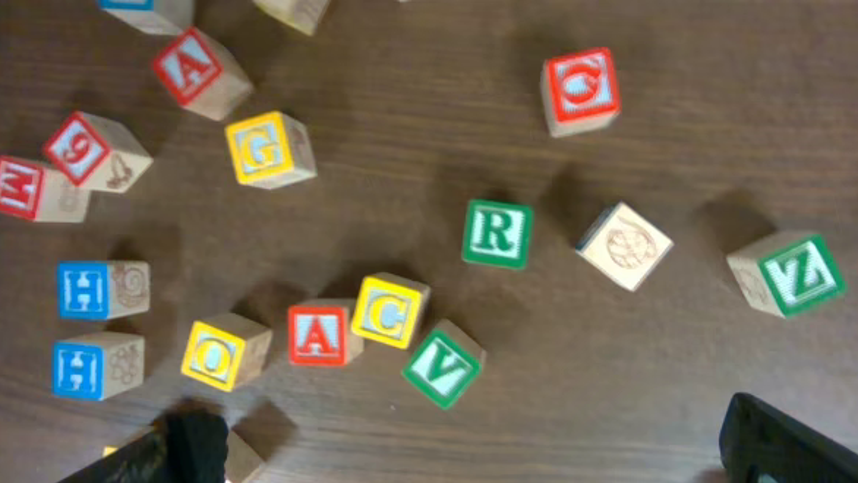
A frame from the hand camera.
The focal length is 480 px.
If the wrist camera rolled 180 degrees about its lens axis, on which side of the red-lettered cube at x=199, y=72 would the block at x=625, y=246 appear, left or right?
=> Left
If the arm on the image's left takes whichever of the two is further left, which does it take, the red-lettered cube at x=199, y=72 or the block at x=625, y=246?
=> The red-lettered cube
